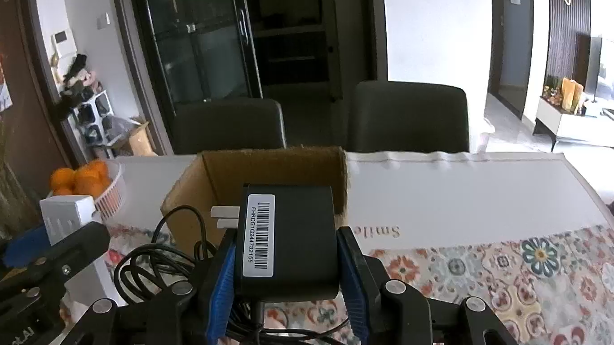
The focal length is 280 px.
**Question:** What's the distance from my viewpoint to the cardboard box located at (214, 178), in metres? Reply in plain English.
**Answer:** The camera sees the cardboard box located at (214, 178) at a depth of 0.465 m.

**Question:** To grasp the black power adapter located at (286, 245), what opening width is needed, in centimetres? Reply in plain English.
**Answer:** A grasp on the black power adapter located at (286, 245) requires a jaw opening of about 4.1 cm.

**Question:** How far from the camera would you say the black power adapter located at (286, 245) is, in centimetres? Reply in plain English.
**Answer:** The range from the camera to the black power adapter located at (286, 245) is 10.8 cm.

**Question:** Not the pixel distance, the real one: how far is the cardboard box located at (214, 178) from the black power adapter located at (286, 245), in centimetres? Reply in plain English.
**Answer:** From the cardboard box located at (214, 178) to the black power adapter located at (286, 245) it is 37.8 cm.

